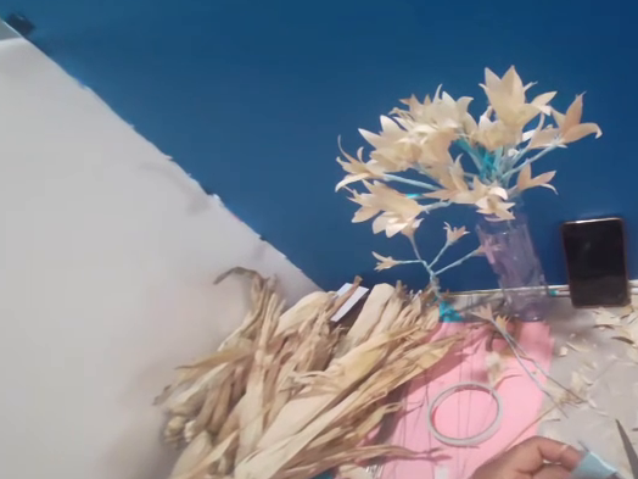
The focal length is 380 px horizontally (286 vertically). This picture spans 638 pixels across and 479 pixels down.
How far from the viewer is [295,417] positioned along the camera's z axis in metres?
0.422

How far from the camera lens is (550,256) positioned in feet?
1.390

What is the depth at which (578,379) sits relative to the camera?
34.1cm

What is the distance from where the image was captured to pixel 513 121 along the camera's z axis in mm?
261

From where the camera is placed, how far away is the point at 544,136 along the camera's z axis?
0.319 metres

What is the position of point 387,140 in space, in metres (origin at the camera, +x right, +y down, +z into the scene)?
(0.050, -0.097, 0.303)

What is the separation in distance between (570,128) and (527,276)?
22.5 centimetres

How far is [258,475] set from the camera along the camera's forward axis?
1.195 ft

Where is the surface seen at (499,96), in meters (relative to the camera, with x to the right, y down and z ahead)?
(0.118, -0.133, 0.258)

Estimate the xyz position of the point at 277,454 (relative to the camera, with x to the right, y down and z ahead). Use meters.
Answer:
(-0.040, 0.261, 0.375)

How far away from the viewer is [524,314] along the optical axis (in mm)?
468

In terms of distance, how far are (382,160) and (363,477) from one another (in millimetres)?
409

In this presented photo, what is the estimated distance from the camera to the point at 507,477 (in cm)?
20.5

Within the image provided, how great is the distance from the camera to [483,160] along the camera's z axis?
318 mm
